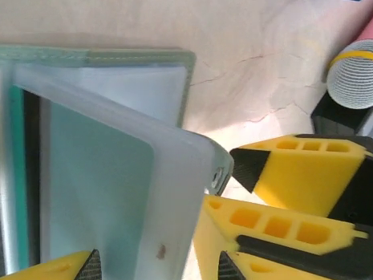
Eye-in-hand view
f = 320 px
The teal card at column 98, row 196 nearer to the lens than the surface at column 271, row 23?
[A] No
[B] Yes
B

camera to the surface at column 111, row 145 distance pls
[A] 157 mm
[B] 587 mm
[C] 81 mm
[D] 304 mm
C

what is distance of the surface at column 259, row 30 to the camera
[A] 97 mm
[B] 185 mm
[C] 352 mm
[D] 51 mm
B

